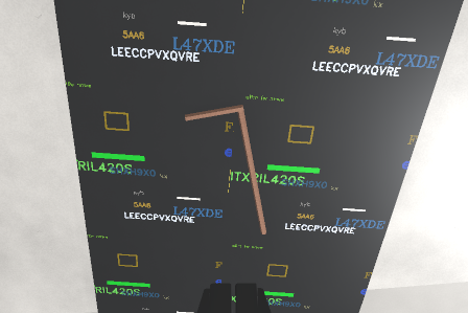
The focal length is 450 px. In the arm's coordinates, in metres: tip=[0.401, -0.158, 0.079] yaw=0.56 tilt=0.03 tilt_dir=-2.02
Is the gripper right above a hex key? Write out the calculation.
Hex key: at (247, 150)
Going straight down, the gripper lands at: (236, 160)
Error right in the image ≈ 0.006 m
Error up in the image ≈ 0.007 m
Image right, in the arm's axes = (cos(yaw), sin(yaw)) = (cos(0.56), sin(0.56)) = (0.847, 0.531)
Image up, in the arm's axes = (-sin(yaw), cos(yaw)) = (-0.531, 0.847)
Move = error right × image right + error up × image up = 0.006 × (0.847, 0.531) + 0.007 × (-0.531, 0.847) = (0.001, 0.009) m
New position = tip + move = (0.401, -0.158) + (0.001, 0.009) = (0.402, -0.149) m
Length of the move = √(0.001² + 0.009²) = 0.009 m
Lined up (within 0.02 m)? 0.009 < 0.02, so yes
